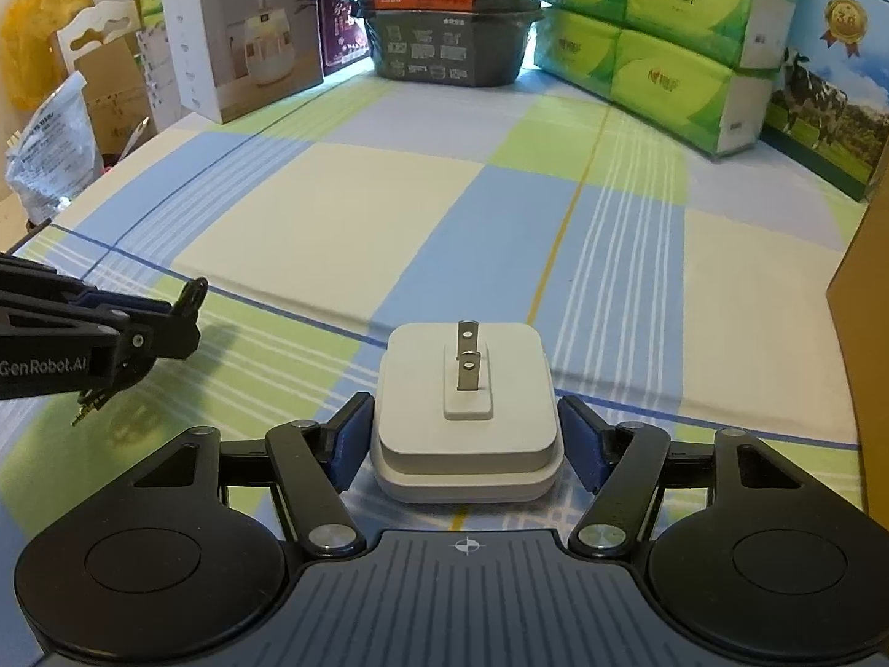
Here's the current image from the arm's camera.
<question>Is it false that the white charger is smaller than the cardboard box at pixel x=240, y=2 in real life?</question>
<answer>no</answer>
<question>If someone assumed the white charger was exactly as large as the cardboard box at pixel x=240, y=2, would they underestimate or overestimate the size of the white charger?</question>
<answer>overestimate</answer>
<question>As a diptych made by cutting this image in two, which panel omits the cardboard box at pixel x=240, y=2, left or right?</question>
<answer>right</answer>
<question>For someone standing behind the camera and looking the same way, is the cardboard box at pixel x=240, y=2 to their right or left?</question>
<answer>left</answer>
